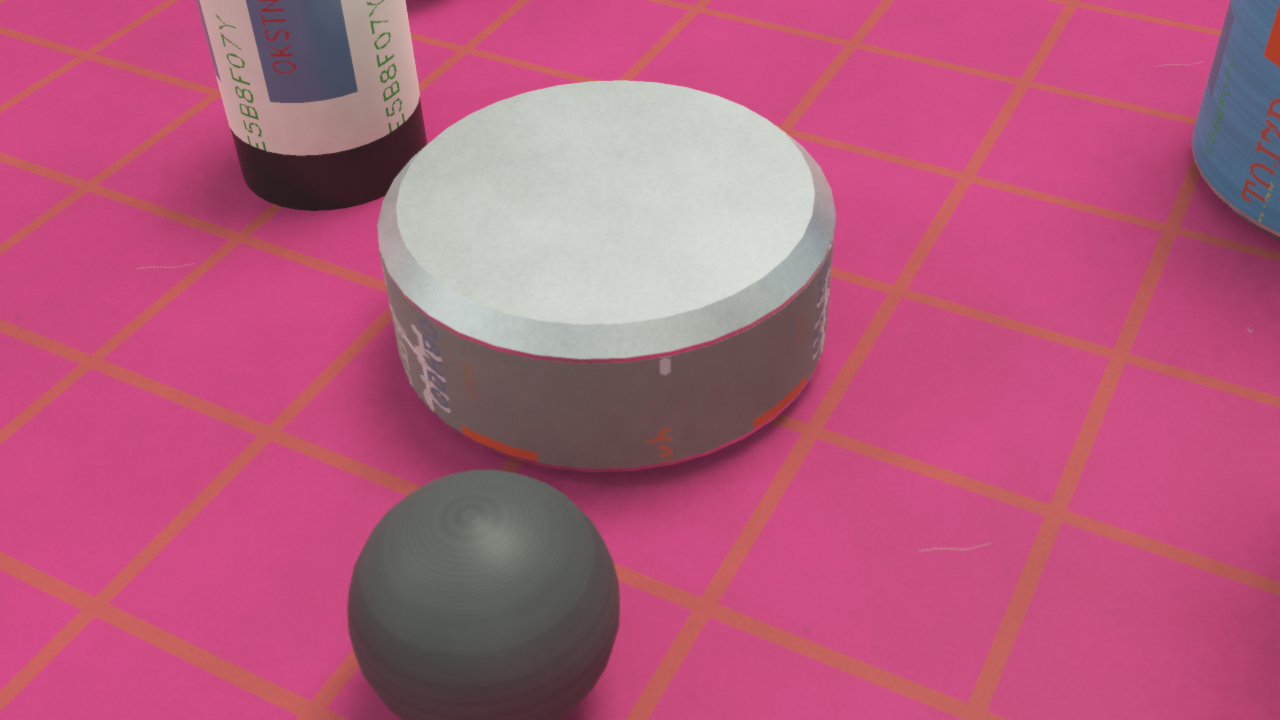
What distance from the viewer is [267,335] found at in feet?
0.92

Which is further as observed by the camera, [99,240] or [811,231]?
[99,240]

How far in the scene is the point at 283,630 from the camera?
22.6 cm

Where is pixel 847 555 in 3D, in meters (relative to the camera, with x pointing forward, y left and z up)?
(0.235, -0.035, -0.033)

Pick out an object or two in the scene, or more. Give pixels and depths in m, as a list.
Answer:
- ball (483, 601): 0.185 m

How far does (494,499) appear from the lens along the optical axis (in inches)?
7.61

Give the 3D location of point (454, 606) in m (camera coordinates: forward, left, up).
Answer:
(0.184, 0.025, -0.033)

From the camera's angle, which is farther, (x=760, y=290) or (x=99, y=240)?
(x=99, y=240)

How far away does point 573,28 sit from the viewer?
372mm

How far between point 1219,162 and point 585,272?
0.15m

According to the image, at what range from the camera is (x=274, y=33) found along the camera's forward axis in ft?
0.93

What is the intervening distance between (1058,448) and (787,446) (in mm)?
49

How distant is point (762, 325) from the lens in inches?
9.25

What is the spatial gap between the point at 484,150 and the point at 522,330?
5.3 centimetres

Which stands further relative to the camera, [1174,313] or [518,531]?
[1174,313]

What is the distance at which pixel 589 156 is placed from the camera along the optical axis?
0.865ft

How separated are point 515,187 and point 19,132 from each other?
0.515 ft

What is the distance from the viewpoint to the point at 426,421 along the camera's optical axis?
262mm
